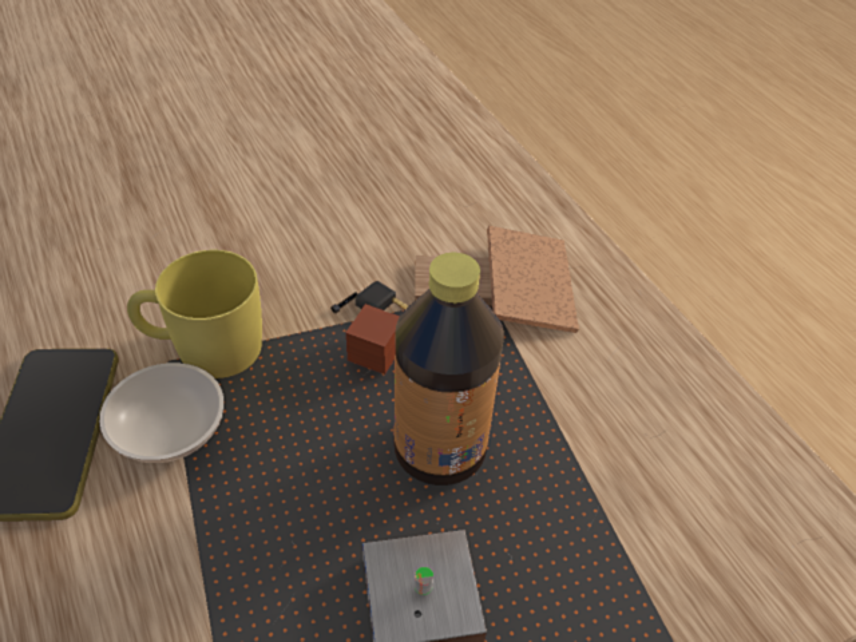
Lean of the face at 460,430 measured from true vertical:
0°
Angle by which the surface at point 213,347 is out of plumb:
3°
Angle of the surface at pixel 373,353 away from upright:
0°
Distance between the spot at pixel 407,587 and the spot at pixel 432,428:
0.103 m
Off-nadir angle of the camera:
43°
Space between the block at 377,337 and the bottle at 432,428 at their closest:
0.046 m
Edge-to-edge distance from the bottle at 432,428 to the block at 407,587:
0.048 m
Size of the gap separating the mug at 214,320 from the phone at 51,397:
0.028 m
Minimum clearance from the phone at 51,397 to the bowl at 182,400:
0.013 m
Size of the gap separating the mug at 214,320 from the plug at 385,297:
0.083 m
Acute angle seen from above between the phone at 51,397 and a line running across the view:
87°
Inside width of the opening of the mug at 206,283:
0.073 m
